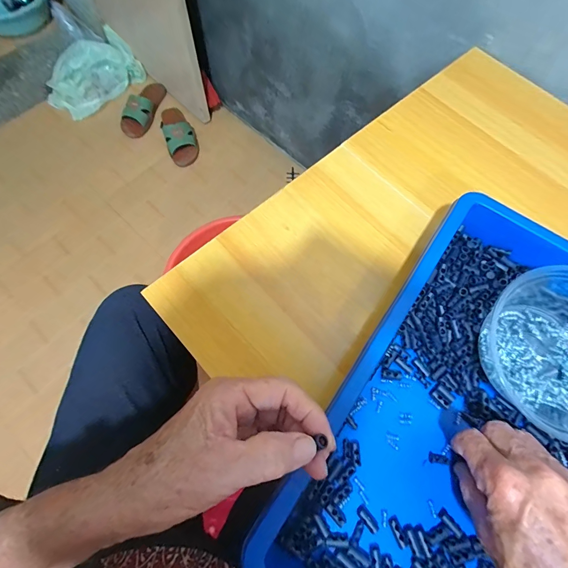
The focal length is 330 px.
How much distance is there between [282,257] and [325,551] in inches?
10.18

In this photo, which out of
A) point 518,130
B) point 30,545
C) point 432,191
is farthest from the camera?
point 518,130

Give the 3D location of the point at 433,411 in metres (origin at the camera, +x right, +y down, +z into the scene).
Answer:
(0.137, 0.117, 0.306)

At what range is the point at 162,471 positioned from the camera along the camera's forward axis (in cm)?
17.5

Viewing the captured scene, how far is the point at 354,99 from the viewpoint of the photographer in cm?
72.1

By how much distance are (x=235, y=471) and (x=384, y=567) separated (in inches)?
7.06

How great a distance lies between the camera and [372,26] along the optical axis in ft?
1.909

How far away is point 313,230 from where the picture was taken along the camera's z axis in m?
0.367

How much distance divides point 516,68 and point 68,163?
111.7cm

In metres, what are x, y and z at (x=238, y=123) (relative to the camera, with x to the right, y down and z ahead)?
(-0.146, -0.511, 1.069)

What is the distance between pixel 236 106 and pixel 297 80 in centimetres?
33.1

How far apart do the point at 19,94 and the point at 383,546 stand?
152.7cm

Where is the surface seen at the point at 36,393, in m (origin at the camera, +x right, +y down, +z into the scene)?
(-0.610, 0.271, 0.824)

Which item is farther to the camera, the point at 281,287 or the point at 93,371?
the point at 93,371

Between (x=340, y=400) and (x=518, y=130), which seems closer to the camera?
(x=340, y=400)

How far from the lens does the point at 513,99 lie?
466 millimetres

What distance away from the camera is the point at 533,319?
322 mm

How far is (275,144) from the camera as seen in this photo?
3.461 feet

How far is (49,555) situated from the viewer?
0.192 metres

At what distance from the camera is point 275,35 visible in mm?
737

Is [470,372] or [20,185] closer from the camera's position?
[470,372]

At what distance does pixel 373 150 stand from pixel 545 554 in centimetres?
39.9

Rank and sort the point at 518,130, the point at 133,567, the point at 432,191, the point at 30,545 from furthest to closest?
the point at 518,130 > the point at 432,191 > the point at 133,567 > the point at 30,545
